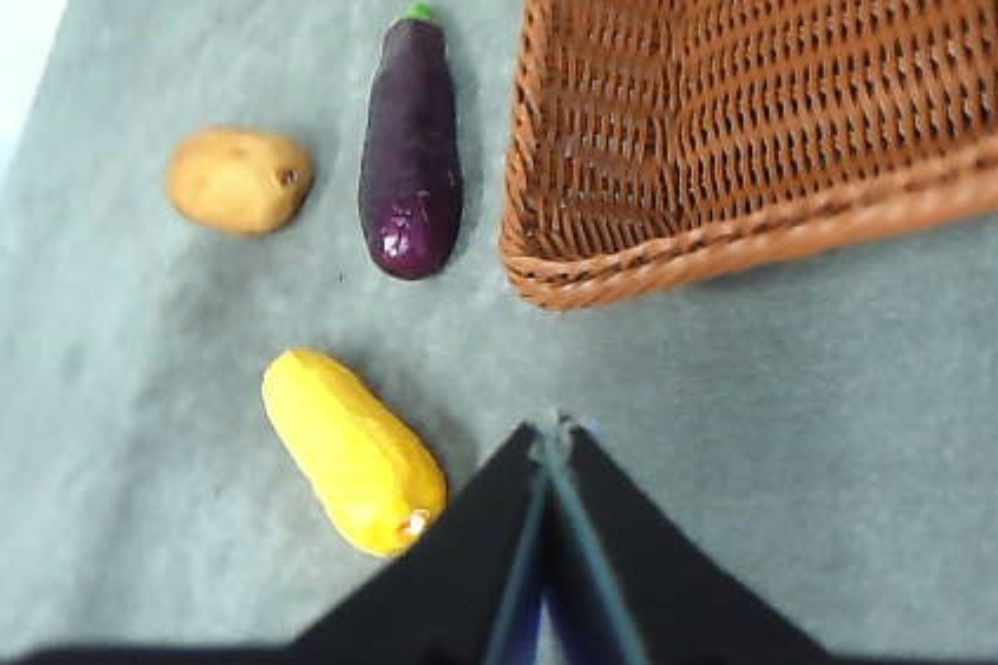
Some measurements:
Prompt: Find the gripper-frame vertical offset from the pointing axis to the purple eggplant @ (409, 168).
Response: Down 6.2 centimeters.

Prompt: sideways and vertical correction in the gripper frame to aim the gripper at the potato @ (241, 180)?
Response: Left 16.0 centimeters; down 9.2 centimeters.

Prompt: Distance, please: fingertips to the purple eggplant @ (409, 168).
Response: ~33.1 centimeters.

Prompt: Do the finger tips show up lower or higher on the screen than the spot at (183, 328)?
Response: Lower.

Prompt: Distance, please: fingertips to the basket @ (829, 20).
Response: ~25.4 centimeters.

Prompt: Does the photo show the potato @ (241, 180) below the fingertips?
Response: No.

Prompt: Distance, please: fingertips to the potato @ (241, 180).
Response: ~43.6 centimeters.

